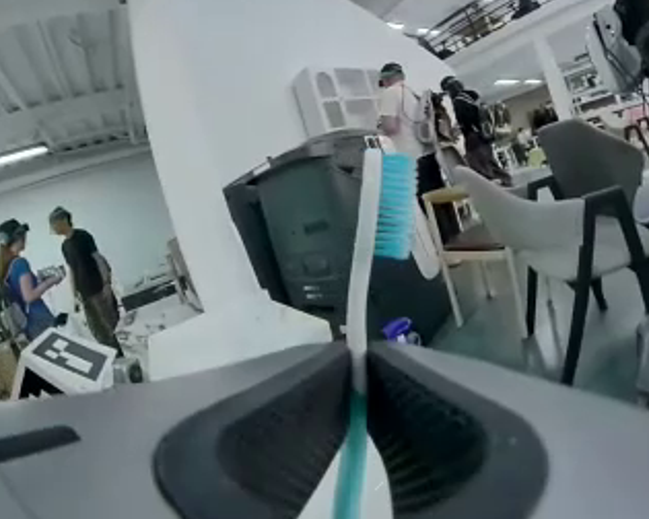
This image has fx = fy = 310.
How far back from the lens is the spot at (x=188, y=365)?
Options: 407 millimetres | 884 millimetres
884 millimetres
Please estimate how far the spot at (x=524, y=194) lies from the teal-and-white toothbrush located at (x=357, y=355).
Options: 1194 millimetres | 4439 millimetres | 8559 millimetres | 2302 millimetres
1194 millimetres
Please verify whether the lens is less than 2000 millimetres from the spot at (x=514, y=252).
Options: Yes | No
Yes
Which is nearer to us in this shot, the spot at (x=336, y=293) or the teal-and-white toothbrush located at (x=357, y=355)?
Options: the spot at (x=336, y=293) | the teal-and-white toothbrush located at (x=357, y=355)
the teal-and-white toothbrush located at (x=357, y=355)
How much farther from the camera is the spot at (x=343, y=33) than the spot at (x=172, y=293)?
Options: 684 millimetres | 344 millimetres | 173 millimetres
684 millimetres
